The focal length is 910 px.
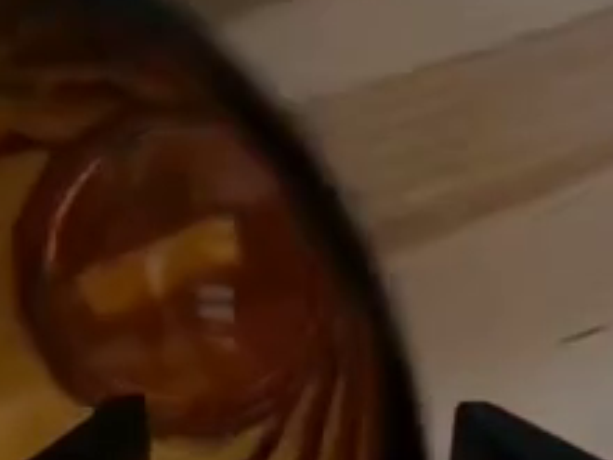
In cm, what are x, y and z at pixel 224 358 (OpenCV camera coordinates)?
(-1.5, 2.4, 16.7)

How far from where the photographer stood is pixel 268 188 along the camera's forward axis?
0.164 m

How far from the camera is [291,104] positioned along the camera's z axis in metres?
0.170

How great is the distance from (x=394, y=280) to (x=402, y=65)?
3.9 centimetres

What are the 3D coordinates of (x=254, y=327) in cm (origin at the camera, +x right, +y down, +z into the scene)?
(-1.0, 1.8, 16.5)

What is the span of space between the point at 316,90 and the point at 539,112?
0.040 m

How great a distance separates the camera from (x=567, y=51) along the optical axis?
16.2cm

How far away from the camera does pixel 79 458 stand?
0.081 meters

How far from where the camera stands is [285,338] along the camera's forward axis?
0.166 m

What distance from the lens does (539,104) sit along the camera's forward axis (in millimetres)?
164

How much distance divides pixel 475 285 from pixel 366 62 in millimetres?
45

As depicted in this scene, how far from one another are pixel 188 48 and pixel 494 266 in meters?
0.068

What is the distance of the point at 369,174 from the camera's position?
169mm

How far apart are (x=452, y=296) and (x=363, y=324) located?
17mm

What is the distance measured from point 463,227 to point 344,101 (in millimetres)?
32

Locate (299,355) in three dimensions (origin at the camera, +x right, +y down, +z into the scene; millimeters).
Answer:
(-2, 23, 166)

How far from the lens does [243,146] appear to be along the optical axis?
16.3 cm

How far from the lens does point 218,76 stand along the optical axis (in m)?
0.169
